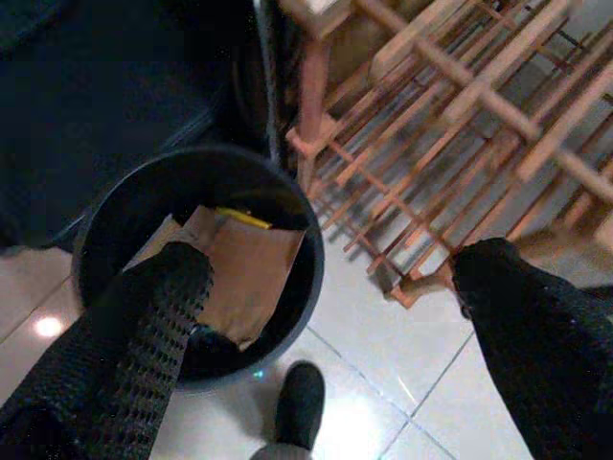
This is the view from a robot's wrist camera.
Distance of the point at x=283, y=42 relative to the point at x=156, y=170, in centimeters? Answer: 22.2cm
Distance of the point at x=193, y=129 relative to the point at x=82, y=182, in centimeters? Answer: 13.6cm
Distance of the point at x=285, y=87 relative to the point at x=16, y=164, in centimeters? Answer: 32.4cm
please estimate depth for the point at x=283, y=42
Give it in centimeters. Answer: Depth: 28.7cm.
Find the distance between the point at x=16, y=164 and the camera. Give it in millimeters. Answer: Approximately 433mm.
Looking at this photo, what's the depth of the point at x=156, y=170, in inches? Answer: Roughly 17.0in from the viewpoint.
